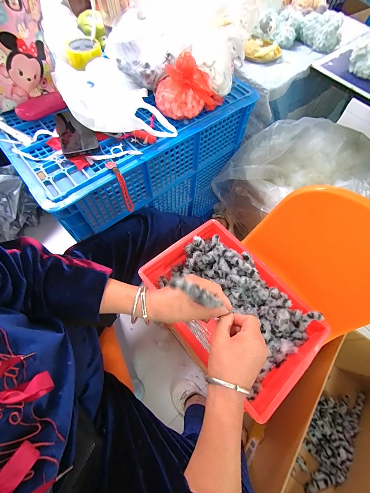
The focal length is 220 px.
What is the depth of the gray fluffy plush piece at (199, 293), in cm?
31.4
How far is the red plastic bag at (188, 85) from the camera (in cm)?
52.9
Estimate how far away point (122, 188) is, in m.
0.515
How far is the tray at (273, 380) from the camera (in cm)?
49.7
